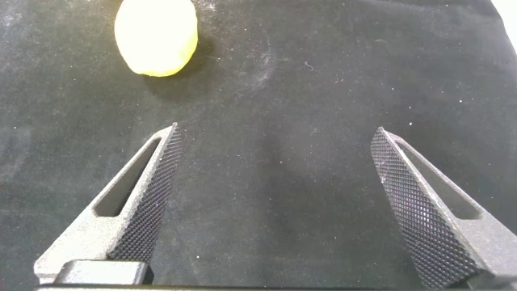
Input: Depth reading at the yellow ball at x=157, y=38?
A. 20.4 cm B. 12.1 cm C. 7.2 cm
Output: A.
